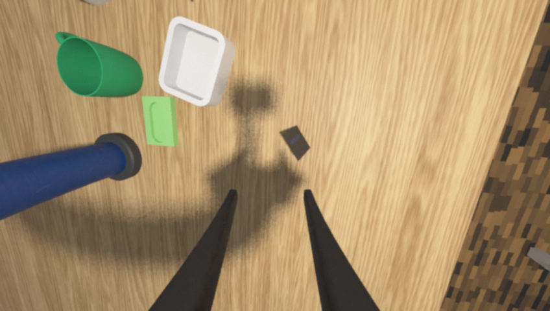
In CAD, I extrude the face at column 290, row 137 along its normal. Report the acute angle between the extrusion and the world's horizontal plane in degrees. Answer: 19°.
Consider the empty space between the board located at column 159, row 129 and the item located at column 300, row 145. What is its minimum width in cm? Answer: 19 cm.
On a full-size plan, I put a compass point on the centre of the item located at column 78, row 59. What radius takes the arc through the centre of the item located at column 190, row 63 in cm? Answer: 15 cm.
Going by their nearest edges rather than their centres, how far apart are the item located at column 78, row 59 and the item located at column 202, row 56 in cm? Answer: 6 cm.
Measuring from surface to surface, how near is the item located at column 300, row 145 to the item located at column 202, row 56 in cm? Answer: 12 cm.
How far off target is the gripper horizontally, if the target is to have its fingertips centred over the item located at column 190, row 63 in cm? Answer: 19 cm.
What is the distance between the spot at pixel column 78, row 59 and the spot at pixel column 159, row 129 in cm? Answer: 15 cm.
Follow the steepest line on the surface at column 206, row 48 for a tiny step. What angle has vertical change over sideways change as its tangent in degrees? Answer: 0°.
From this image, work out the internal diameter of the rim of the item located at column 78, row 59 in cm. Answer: 7 cm.
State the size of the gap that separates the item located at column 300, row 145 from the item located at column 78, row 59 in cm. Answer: 26 cm.
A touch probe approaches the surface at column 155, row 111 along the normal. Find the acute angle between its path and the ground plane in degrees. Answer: 88°.
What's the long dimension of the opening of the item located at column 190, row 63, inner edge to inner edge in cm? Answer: 9 cm.
